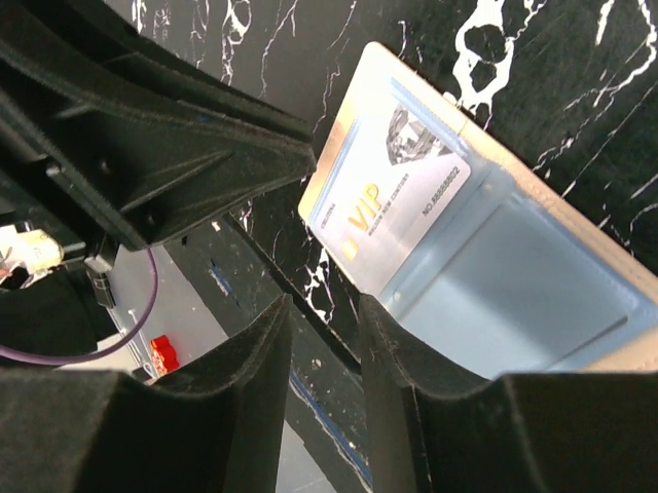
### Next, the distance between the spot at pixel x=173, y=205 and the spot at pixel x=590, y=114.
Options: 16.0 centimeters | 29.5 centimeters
16.0 centimeters

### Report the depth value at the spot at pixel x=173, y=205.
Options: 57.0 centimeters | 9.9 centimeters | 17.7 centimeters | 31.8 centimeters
17.7 centimeters

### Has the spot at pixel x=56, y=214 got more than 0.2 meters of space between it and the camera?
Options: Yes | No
No

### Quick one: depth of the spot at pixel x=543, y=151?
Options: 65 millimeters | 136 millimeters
136 millimeters

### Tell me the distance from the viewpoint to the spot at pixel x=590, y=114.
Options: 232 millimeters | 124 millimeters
124 millimeters

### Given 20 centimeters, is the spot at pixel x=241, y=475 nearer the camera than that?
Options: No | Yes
Yes

